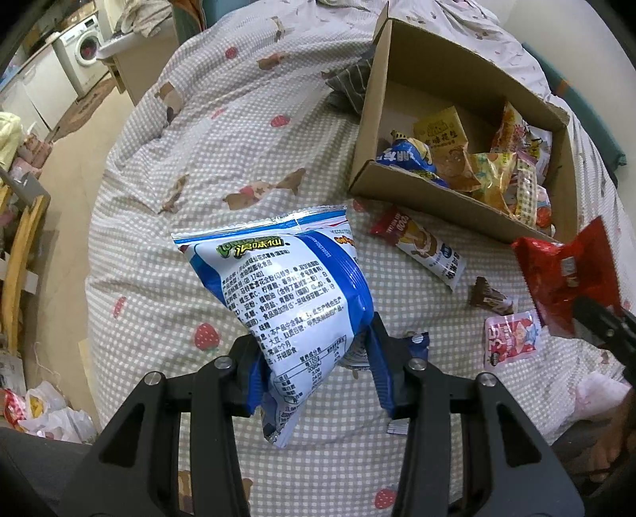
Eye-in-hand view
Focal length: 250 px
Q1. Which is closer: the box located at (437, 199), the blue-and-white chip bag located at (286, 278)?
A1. The blue-and-white chip bag.

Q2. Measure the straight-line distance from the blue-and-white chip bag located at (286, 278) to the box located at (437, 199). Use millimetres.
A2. Approximately 151 millimetres.

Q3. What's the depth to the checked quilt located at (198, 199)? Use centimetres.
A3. Approximately 21.7 centimetres.

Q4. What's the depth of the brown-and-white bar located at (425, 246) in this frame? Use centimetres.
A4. Approximately 21.0 centimetres.

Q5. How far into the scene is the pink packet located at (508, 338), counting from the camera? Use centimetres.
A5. Approximately 19.7 centimetres.

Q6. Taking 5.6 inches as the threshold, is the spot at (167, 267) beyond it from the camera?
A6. Yes.

